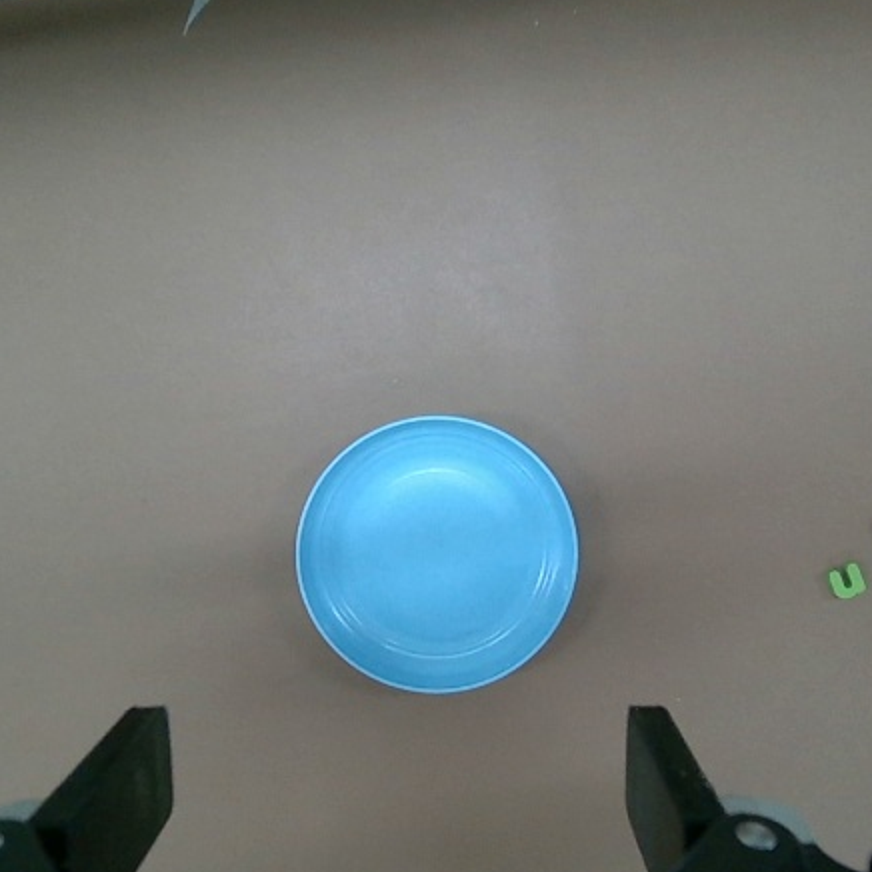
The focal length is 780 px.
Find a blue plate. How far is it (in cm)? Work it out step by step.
Position in the image: (437, 533)
Edge pixels: (339, 653), (535, 456)
Apparent size = √((535 − 339)² + (653 − 456)²) = 278 px
Real size ≈ 19.8 cm
Distance = focal length × real size ÷ apparent size = 780 × 19.8 ÷ 278 = 55.6 cm
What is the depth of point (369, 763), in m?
0.576
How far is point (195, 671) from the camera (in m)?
0.570
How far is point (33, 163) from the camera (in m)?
0.547
